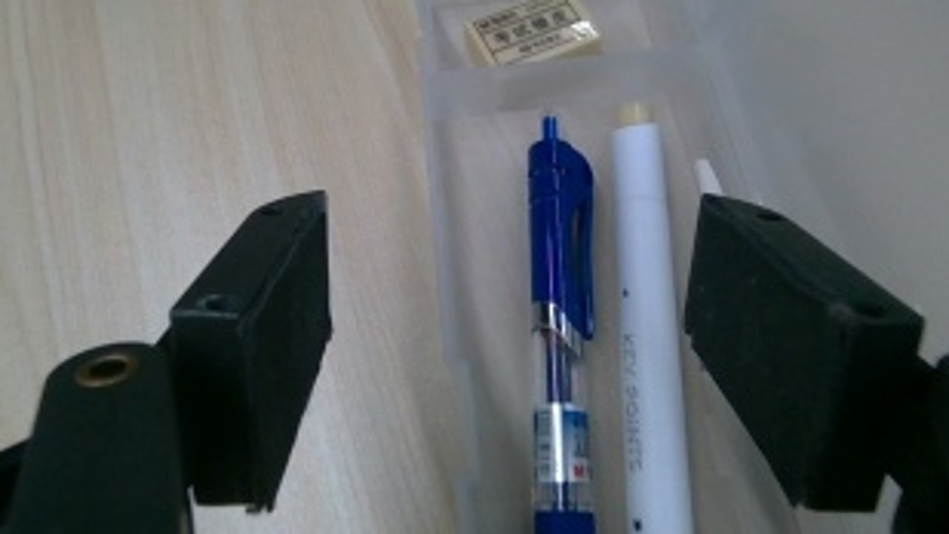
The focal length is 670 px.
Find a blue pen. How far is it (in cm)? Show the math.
Location: (560, 179)
Edge pixels: (533, 337), (592, 337)
Size in pixels = 592 - 533 = 59 px
True size ~ 1.4 cm
Depth = focal length * true size / size in pixels = 670 * 1.4 / 59 = 15.9 cm
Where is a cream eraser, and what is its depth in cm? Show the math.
Location: (538, 29)
Edge pixels: (468, 33), (590, 19)
Size in pixels = sqrt((590 - 468)**2 + (33 - 19)**2) = 123 px
True size ~ 3.4 cm
Depth = focal length * true size / size in pixels = 670 * 3.4 / 123 = 18.5 cm
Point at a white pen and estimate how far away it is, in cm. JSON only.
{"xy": [658, 514], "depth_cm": 12.7}
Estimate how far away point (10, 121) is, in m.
0.20
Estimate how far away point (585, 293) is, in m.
0.15
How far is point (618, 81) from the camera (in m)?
0.19
